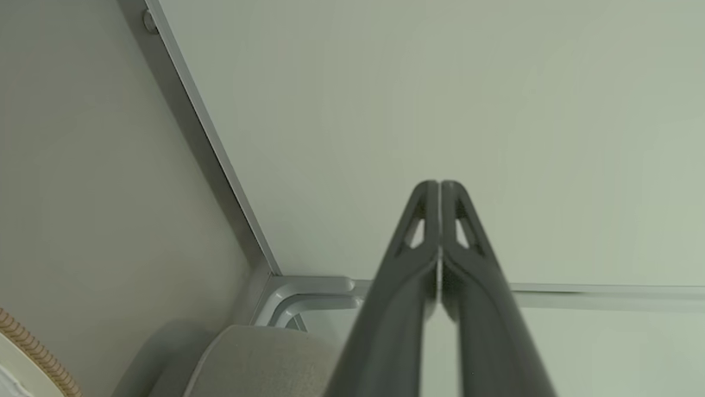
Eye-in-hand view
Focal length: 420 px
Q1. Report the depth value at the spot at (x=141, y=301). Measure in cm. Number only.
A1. 69.5

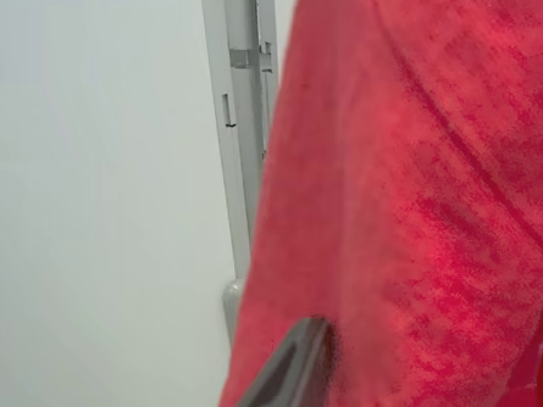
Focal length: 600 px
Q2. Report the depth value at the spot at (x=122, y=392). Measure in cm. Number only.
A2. 67.2

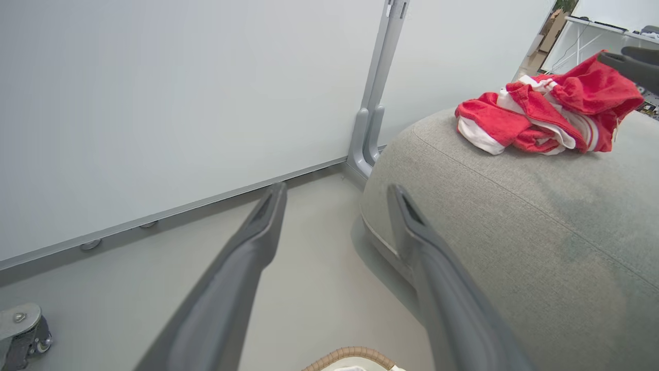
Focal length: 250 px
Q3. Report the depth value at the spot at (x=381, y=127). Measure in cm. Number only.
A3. 81.7

